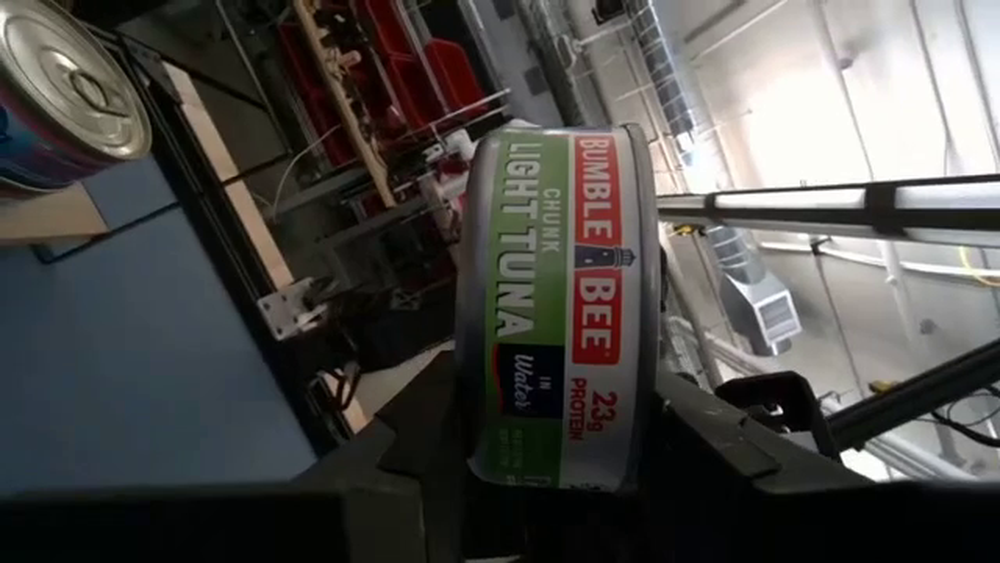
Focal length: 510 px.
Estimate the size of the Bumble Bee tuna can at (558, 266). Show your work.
True size ≈ 6.9 cm
Edges: (549, 488), (565, 128)
Size in pixels = √((565 − 549)² + (488 − 128)²) = 360 px
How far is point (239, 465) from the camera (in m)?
0.412
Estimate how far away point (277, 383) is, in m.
0.521
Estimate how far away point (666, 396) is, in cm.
8.2
